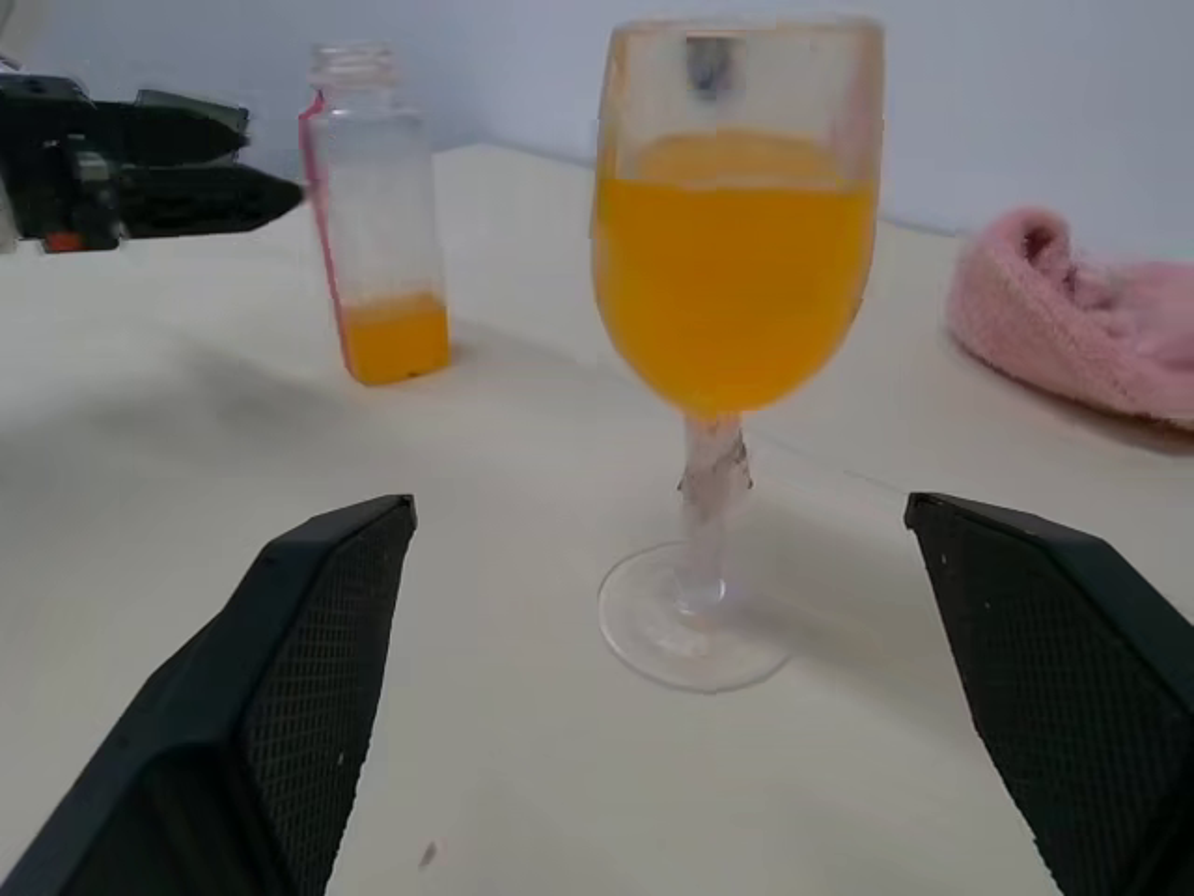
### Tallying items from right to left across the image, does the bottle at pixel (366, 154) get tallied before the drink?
no

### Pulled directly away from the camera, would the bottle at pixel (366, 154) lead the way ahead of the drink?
yes

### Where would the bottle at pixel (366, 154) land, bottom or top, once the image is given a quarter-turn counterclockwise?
bottom

